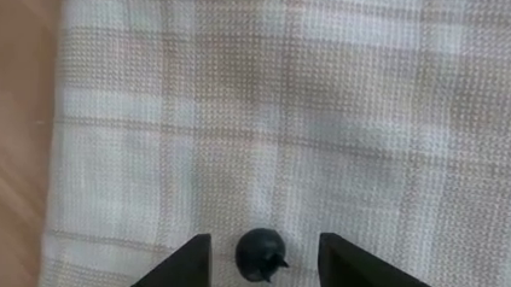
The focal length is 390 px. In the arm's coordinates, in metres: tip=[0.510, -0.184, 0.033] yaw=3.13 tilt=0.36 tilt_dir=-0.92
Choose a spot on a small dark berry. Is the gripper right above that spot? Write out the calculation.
Small dark berry: pixel (260, 256)
Going straight down, the gripper lands at: (272, 247)
Offset right in the picture ≈ -0.004 m
Offset up in the picture ≈ -0.002 m
Picture right, in the arm's axes = (cos(yaw), sin(yaw)) = (cos(3.13), sin(3.13)) = (-1.000, 0.012)
Picture up, in the arm's axes = (-sin(yaw), cos(yaw)) = (-0.012, -1.000)
Move = offset right · picture right + offset up · picture up = -0.004 · (-1.000, 0.012) + (-0.002) · (-0.012, -1.000) = (0.004, 0.002) m
New position = tip + move = (0.510, -0.184) + (0.004, 0.002) = (0.514, -0.182) m
Distance to move = √(0.004² + 0.002²) = 0.004 m
Lined up (within 0.02 m)? 0.004 < 0.02, so yes
